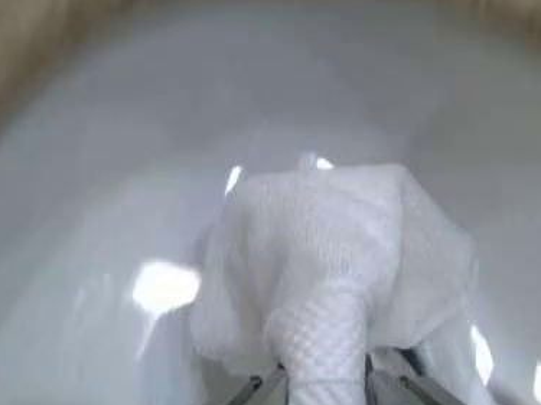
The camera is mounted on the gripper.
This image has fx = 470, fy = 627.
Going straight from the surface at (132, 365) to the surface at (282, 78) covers 14.5cm.
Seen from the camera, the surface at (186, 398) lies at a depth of 23.3cm.
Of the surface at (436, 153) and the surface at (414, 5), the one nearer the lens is the surface at (414, 5).
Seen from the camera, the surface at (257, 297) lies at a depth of 19.8cm.
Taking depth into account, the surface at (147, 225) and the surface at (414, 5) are 17.6cm apart.
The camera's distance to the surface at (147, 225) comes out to 27.7cm.
